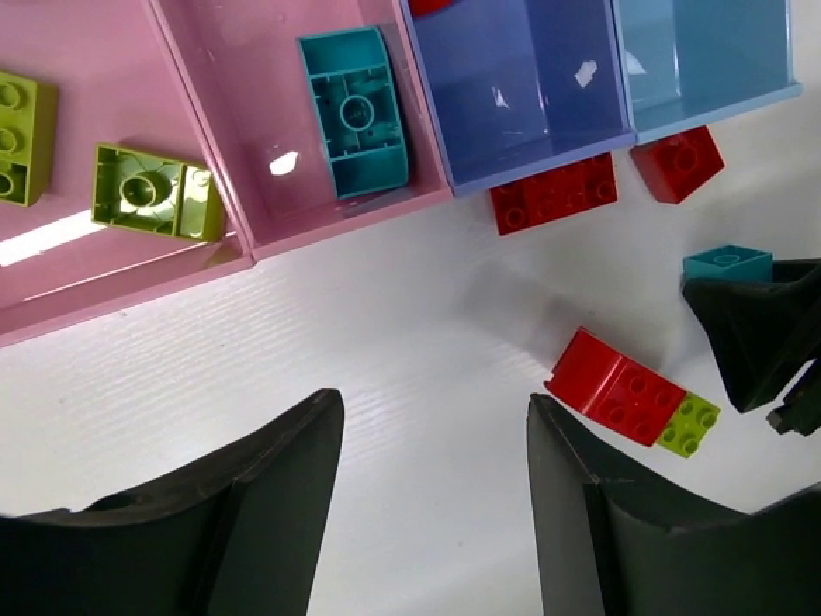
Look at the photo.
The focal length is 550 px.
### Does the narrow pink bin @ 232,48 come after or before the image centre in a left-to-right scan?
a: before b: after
a

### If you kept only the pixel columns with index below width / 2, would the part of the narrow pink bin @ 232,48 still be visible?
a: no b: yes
b

